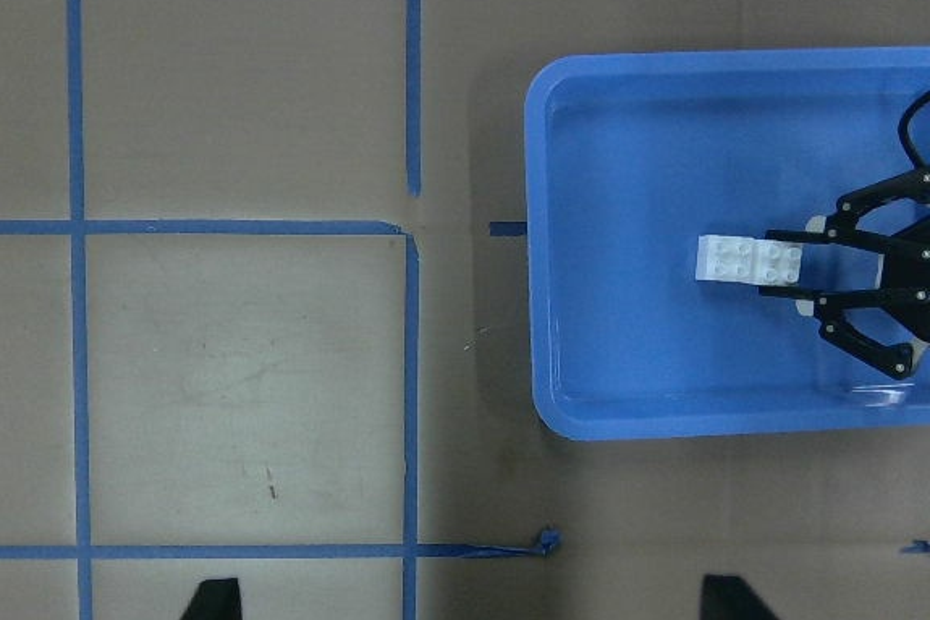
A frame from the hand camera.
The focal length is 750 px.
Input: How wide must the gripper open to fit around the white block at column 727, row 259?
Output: 31 millimetres
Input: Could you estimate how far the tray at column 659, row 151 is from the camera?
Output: 542 millimetres
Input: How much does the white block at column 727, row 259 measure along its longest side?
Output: 71 millimetres
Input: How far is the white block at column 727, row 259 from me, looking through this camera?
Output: 528 millimetres
